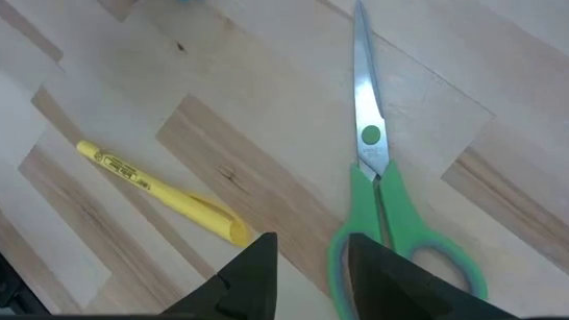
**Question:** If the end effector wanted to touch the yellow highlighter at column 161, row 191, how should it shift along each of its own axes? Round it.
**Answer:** left: 9 centimetres / down: 2 centimetres / forward: 10 centimetres

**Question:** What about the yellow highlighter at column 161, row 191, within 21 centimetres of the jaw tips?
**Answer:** yes

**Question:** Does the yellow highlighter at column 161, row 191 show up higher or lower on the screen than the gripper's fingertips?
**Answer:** higher

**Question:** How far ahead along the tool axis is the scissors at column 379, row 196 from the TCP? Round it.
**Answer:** roughly 8 centimetres

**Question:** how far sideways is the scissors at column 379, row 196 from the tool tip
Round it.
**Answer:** right: 4 centimetres

